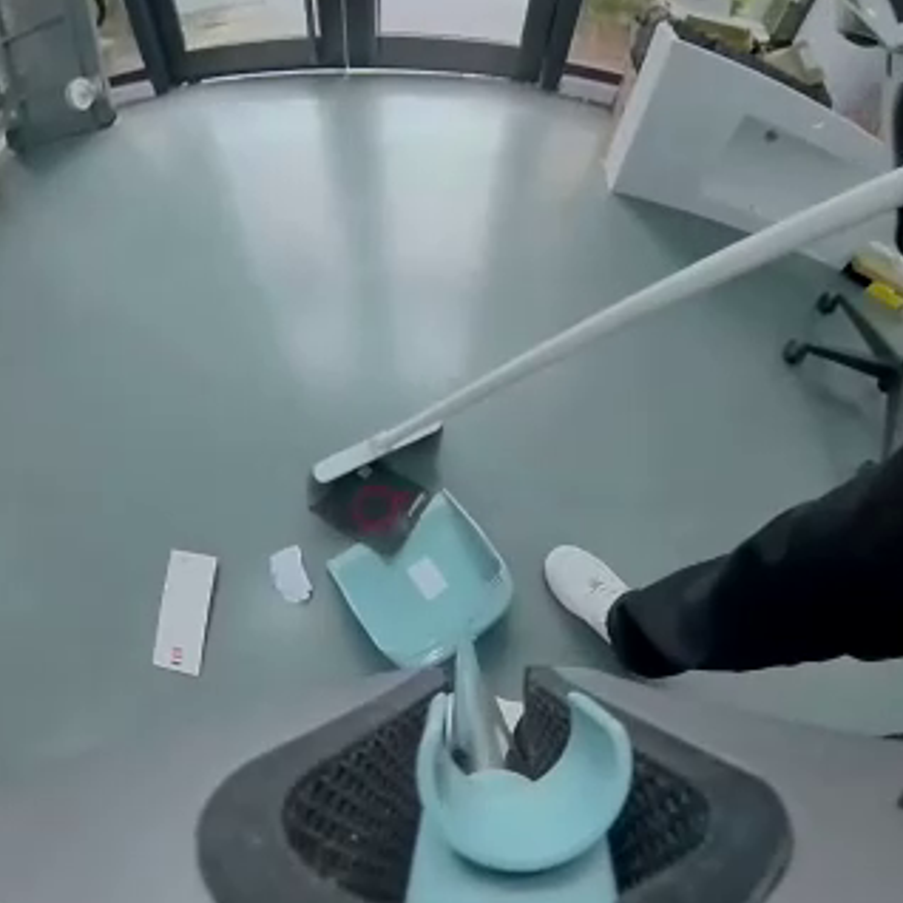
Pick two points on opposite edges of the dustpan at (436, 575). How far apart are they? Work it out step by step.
Actual span ≈ 25.8 cm
Endpoints: (363, 627), (487, 541)
Apparent span = √((487 - 363)² + (627 - 541)²) = 151 px
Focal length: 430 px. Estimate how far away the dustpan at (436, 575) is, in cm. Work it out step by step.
Depth = focal length × actual span / apparent span = 430 × 25.8 / 151 = 73.5 cm
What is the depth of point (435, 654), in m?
0.671
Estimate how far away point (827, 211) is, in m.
0.179
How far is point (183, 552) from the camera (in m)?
0.667
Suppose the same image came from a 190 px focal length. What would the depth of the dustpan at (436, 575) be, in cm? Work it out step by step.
Depth = focal length × actual span / apparent span = 190 × 25.8 / 151 = 32.5 cm
